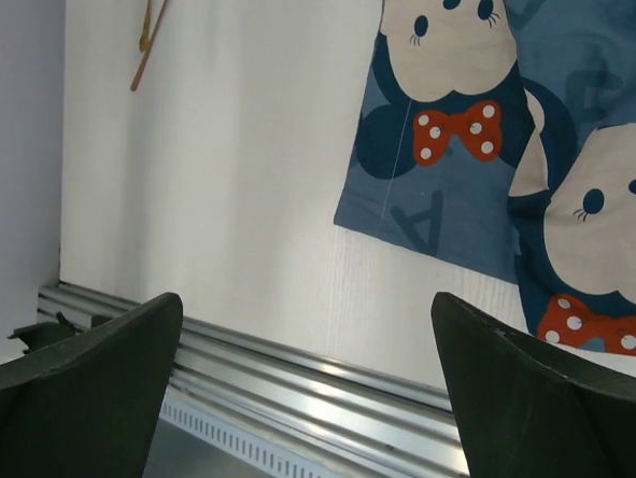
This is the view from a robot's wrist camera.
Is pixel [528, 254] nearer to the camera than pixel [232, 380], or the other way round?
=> pixel [528, 254]
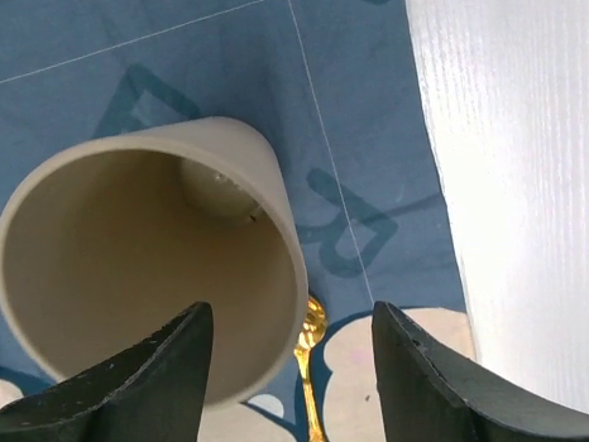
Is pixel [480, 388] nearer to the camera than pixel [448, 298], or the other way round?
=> pixel [480, 388]
